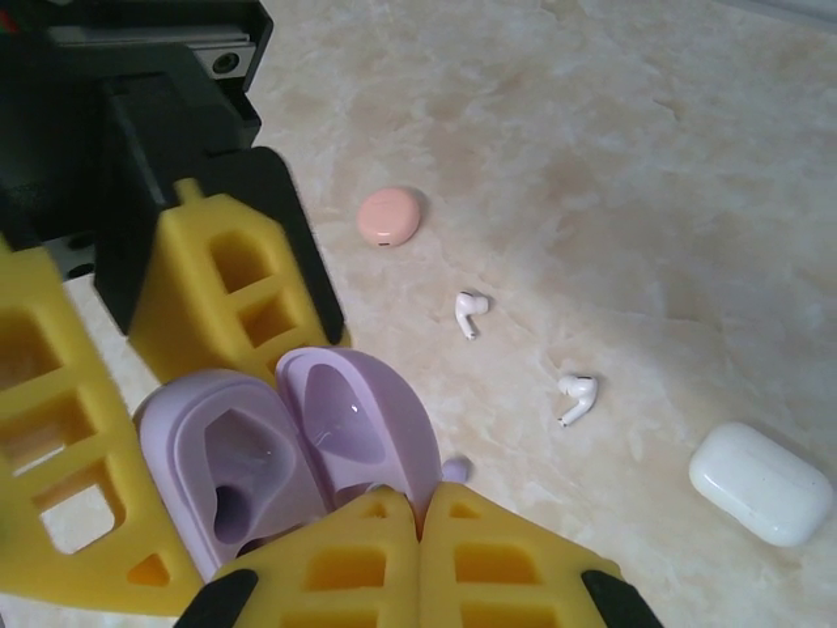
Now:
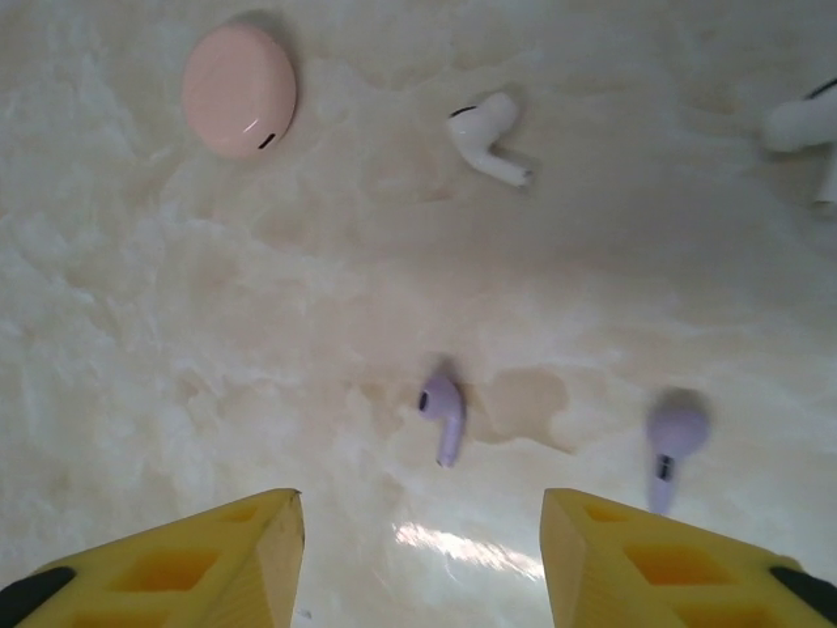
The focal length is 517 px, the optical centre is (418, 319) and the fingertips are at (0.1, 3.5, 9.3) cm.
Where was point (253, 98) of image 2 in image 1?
[393, 224]
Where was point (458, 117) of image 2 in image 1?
[463, 294]
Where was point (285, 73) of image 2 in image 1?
[413, 225]
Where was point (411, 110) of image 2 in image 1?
[450, 278]
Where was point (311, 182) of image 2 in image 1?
[388, 274]
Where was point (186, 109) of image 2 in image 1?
[362, 206]
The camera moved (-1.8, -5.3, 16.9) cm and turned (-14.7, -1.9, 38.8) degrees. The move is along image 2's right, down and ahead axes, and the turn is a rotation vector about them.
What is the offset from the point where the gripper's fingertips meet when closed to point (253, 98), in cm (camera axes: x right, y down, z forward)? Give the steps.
In image 1: (393, 224)
Lens distortion: small
Without the rotation = (393, 224) rotated by (14.7, 1.9, -38.8) degrees = (304, 123)
Parallax in x = 304 - 253 = 51 px
Pixels from centre = 304 - 418 = -114 px
Depth = (focal length · move right - pixels from centre · move ahead) / parallax = (517 · (-1.8) - (-114) · 16.9) / 51 = (-930.6 - (-1926.6)) / 51 = 996 / 51 = 19.5 cm
Right of the camera ≈ -6.4 cm
Down from the camera ≈ -8.5 cm
Offset = (right, down, depth) - fingertips = (-6.4, -8.5, 19.5) - (0.1, 3.5, 9.3) = (-6.5, -12.0, 10.2) cm
Between the fingers? no
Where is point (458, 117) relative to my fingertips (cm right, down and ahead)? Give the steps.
In image 1: (463, 294)
Lens distortion: small
Without the rotation = (463, 294) rotated by (14.7, 1.9, -38.8) degrees = (410, 136)
Parallax in x = 410 - 458 = -48 px
Pixels from centre = 410 - 418 = -8 px
Depth = (focal length · move right - pixels from centre · move ahead) / parallax = (517 · (-1.8) - (-8) · 16.9) / (-48) = (-930.6 - (-135.2)) / (-48) = -795.4 / (-48) = 16.6 cm
Right of the camera = (x - centre x) · depth / focal length = (458 - 418) · 16.6 / 517 = 1.3 cm
Down from the camera = (y - centre y) · depth / focal length = (117 - 319) · 16.6 / 517 = -6.5 cm
Offset = (right, down, depth) - fingertips = (1.3, -6.5, 16.6) - (0.1, 3.5, 9.3) = (1.2, -10.0, 7.3) cm
Between the fingers? no
